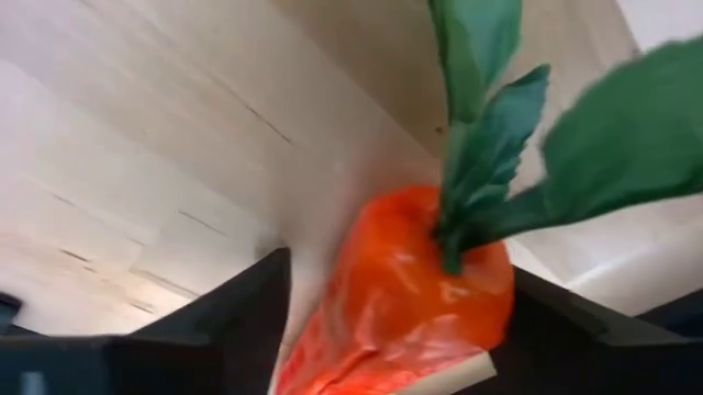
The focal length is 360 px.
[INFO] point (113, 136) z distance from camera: 82 millimeters.
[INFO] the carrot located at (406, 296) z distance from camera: 69 millimeters.
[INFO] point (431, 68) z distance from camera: 73 millimeters.
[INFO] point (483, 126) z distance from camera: 66 millimeters.
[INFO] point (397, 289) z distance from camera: 70 millimeters.
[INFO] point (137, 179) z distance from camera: 89 millimeters.
